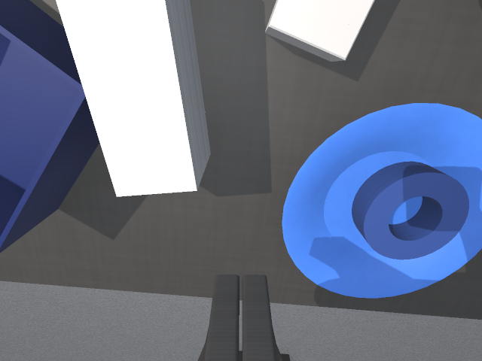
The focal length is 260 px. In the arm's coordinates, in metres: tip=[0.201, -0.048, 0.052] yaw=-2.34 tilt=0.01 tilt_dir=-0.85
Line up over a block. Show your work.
Block: pixel (141, 90)
Going straight down, the gripper lands at: (241, 186)
Gap right in the picture ~ -0.038 m
Gap up in the picture ~ 0.066 m
Picture right, in the arm's axes = (cos(yaw), sin(yaw)) = (cos(-2.34), sin(-2.34)) = (-0.696, -0.718)
Picture up, in the arm's axes = (-sin(yaw), cos(yaw)) = (0.718, -0.696)
Move = gap right * picture right + gap up * picture up = -0.038 * (-0.696, -0.718) + 0.066 * (0.718, -0.696) = (0.074, -0.019) m
New position = tip + move = (0.201, -0.048) + (0.074, -0.019) = (0.275, -0.067) m
Length of the move = sqrt(0.074**2 + (-0.019)**2) = 0.076 m
Lined up before moving (within 0.02 m)? 0.076 >= 0.02, so no
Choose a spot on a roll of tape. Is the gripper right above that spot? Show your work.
Roll of tape: pixel (423, 224)
Going straight down, the gripper lands at: (241, 186)
Gap right in the picture ~ 0.121 m
Gap up in the picture ~ -0.020 m
Picture right, in the arm's axes = (cos(yaw), sin(yaw)) = (cos(-2.34), sin(-2.34)) = (-0.696, -0.718)
Picture up, in the arm's axes = (-sin(yaw), cos(yaw)) = (0.718, -0.696)
Move = gap right * picture right + gap up * picture up = 0.121 * (-0.696, -0.718) + (-0.020) * (0.718, -0.696) = (-0.099, -0.073) m
New position = tip + move = (0.201, -0.048) + (-0.099, -0.073) = (0.102, -0.121) m
Length of the move = sqrt((-0.099)**2 + (-0.073)**2) = 0.123 m
Lined up (within 0.02 m)? 0.123 >= 0.02, so no
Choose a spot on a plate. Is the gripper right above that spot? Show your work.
Plate: pixel (340, 177)
Going straight down, the gripper lands at: (241, 186)
Gap right in the picture ~ 0.066 m
Gap up in the picture ~ 0.008 m
Picture right, in the arm's axes = (cos(yaw), sin(yaw)) = (cos(-2.34), sin(-2.34)) = (-0.696, -0.718)
Picture up, in the arm's axes = (-sin(yaw), cos(yaw)) = (0.718, -0.696)
Move = gap right * picture right + gap up * picture up = 0.066 * (-0.696, -0.718) + 0.008 * (0.718, -0.696) = (-0.040, -0.053) m
New position = tip + move = (0.201, -0.048) + (-0.040, -0.053) = (0.161, -0.101) m
Length of the move = sqrt((-0.040)**2 + (-0.053)**2) = 0.066 m
Lined up (within 0.02 m)? 0.066 >= 0.02, so no
